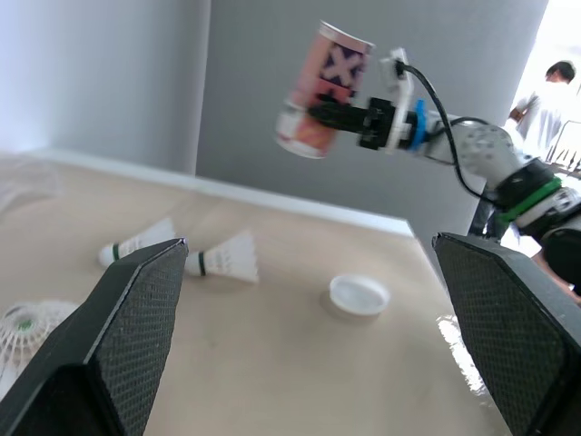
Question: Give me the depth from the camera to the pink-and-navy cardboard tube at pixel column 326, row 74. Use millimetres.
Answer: ~426 millimetres.

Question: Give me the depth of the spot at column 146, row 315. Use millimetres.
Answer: ~73 millimetres.

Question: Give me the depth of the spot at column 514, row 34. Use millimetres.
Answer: ~834 millimetres.

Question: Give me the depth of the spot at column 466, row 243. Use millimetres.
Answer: ~87 millimetres.

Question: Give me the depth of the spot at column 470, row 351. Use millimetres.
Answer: ~83 millimetres.

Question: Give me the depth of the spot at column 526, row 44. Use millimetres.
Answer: ~836 millimetres.

